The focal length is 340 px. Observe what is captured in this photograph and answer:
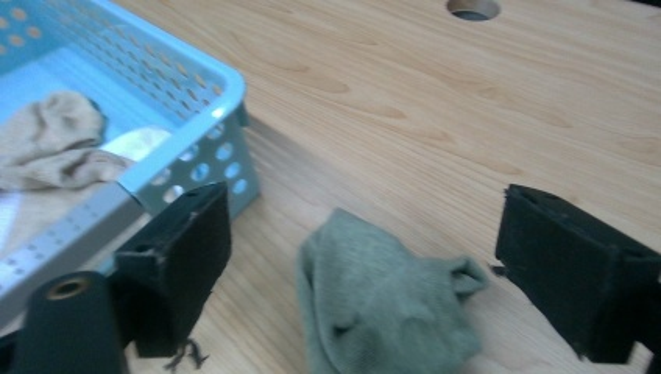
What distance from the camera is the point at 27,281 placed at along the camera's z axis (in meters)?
0.101

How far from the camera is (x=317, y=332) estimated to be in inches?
5.85

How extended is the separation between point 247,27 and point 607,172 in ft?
1.016

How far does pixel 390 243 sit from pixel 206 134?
98mm

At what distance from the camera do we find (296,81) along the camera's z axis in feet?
0.891

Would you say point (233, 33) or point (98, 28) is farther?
point (233, 33)

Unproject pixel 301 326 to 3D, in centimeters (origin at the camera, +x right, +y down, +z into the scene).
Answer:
(-1.4, 6.8, 16.5)

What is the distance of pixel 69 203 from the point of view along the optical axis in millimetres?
179

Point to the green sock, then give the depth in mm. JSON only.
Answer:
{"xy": [390, 306], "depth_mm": 154}

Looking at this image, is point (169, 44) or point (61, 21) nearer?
point (169, 44)

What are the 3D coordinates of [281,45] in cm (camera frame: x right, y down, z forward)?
(-4.3, -12.5, 30.0)

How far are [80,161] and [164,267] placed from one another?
0.559ft

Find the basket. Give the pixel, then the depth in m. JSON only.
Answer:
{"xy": [187, 131], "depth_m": 0.130}

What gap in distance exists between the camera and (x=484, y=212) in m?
0.197

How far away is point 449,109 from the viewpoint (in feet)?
0.807

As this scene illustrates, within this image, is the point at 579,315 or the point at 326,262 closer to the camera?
the point at 579,315

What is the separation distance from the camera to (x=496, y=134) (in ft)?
0.756

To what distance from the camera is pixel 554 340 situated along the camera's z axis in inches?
6.18

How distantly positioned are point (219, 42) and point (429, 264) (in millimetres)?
269
